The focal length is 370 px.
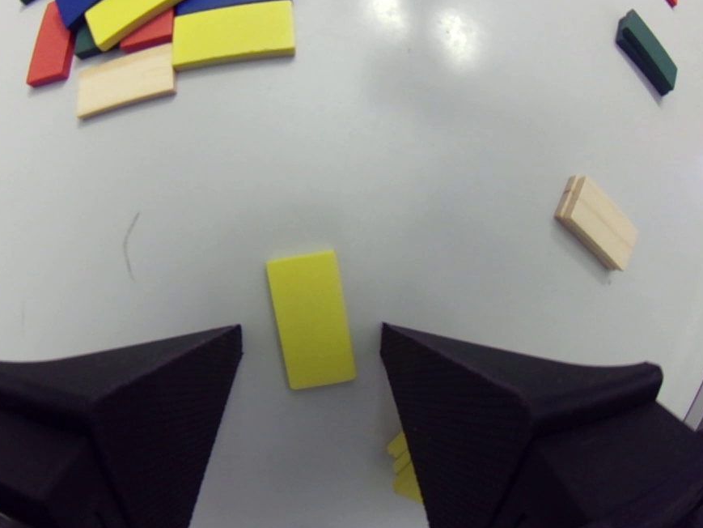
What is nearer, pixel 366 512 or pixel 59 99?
pixel 59 99

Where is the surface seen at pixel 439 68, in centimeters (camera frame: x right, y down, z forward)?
(3.3, -6.7, 11.3)

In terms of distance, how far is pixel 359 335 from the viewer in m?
0.117

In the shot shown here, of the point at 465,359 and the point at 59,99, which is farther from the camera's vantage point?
the point at 59,99

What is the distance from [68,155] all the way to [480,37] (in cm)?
16.1

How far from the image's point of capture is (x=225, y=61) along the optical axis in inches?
4.05

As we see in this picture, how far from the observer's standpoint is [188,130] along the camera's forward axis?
105 mm

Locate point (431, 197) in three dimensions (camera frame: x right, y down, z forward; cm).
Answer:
(2.6, -2.1, 11.6)

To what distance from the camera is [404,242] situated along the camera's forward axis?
0.382 ft

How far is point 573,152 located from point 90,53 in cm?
19.1

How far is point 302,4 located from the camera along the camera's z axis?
0.346 feet

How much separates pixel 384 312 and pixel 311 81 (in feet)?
0.258

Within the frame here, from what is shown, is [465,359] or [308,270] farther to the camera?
[308,270]

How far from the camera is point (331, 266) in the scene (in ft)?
0.364

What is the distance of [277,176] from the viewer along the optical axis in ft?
0.361

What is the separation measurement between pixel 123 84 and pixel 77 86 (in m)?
0.026

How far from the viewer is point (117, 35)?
0.090 metres

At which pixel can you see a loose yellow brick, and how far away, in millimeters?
(309, 318), 111 millimeters
